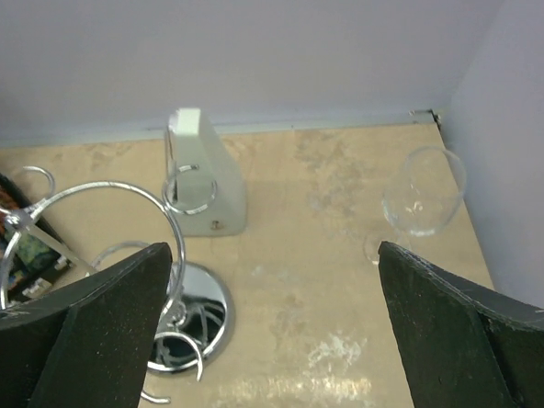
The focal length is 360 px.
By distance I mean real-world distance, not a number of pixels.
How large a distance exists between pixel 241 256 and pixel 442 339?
1.441ft

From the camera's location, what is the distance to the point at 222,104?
622 mm

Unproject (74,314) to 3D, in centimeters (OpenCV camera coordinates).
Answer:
(-4.4, 2.5, 8.1)

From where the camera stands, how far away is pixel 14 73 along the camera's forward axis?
1.799 ft

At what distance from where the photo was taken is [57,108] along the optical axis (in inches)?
24.07

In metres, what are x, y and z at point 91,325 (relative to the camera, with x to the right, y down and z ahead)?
(-0.044, 0.030, 0.088)

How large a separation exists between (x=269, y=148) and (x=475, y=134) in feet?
1.083

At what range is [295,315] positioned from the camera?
477 millimetres

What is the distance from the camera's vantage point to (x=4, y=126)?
2.089 ft

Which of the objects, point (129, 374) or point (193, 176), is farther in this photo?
point (193, 176)

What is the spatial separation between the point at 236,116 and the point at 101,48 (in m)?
0.233

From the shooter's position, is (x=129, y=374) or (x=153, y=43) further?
(x=153, y=43)

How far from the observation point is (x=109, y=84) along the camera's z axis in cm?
57.3

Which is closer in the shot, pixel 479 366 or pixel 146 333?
pixel 479 366

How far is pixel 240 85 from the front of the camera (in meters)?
0.590

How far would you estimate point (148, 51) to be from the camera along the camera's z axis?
52.7 cm

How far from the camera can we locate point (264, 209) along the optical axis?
0.557m

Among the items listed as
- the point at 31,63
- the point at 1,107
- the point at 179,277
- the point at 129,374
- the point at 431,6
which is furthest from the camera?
the point at 1,107

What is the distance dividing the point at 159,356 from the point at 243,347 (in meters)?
0.104

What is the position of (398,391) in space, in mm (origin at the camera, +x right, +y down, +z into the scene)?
(153, 228, 429)

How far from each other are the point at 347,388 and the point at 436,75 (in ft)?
1.627

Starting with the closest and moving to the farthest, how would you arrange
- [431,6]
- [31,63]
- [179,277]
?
1. [179,277]
2. [431,6]
3. [31,63]

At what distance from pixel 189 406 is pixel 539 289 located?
45.2 centimetres
